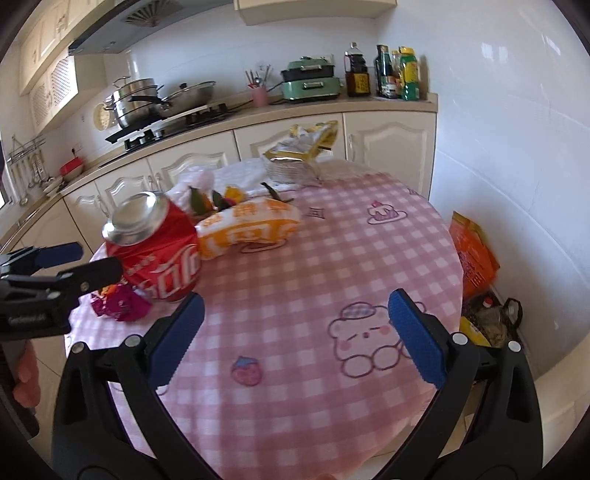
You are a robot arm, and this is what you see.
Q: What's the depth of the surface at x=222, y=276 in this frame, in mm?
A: 221
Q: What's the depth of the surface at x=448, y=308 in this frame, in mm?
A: 147
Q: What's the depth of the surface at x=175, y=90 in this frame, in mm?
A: 1049
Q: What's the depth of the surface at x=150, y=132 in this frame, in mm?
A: 855
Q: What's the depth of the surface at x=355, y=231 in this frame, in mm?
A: 249
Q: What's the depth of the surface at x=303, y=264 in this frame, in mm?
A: 219
